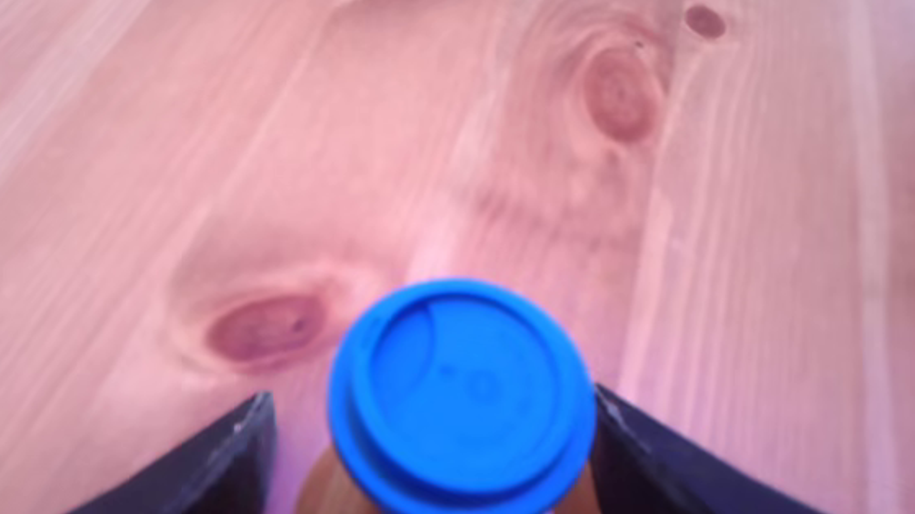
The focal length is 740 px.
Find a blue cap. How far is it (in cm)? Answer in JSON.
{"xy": [462, 393], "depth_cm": 9.9}
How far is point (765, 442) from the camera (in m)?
0.140
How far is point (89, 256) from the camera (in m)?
0.155
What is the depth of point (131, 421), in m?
0.136
